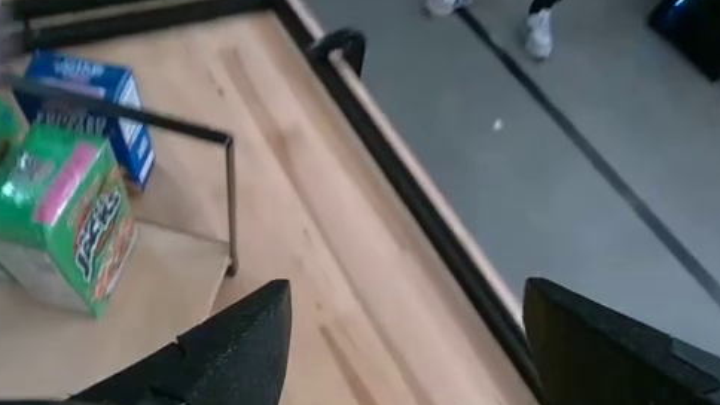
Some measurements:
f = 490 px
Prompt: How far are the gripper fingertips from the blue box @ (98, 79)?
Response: 349 mm.

